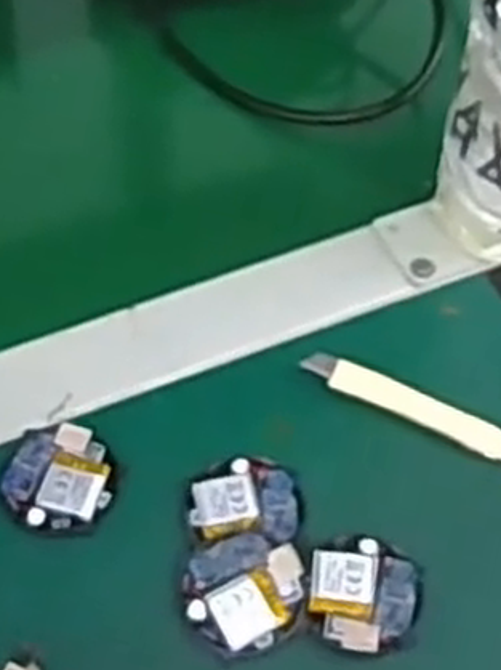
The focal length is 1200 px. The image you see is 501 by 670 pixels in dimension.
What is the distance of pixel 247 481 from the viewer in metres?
0.447

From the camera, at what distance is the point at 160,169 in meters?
1.090

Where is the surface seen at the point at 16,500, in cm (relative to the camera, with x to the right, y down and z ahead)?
(-8.6, 6.1, 43.9)

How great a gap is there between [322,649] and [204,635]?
1.62 inches

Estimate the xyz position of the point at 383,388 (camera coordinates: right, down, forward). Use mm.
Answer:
(52, 21, 473)

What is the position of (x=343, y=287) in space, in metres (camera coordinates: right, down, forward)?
(0.039, -0.020, 0.507)

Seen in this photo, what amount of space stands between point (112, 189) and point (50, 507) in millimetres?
709

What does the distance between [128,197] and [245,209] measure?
11.0 cm

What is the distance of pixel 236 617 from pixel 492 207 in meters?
0.196

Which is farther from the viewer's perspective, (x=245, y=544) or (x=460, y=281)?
(x=460, y=281)

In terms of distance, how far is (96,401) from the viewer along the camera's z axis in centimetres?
47.2

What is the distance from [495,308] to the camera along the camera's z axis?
508 millimetres

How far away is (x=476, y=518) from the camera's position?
442 millimetres

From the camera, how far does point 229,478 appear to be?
448mm

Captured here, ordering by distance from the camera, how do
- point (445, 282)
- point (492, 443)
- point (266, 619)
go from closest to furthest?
point (266, 619) < point (492, 443) < point (445, 282)

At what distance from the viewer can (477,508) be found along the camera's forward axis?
1.461 ft

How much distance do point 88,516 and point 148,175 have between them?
693mm

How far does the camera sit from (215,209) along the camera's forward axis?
3.685 ft

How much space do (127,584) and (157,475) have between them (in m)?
0.044

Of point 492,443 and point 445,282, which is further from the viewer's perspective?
point 445,282

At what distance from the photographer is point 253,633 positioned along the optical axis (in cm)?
41.5

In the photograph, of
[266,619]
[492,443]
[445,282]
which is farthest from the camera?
[445,282]

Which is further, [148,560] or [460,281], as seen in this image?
[460,281]
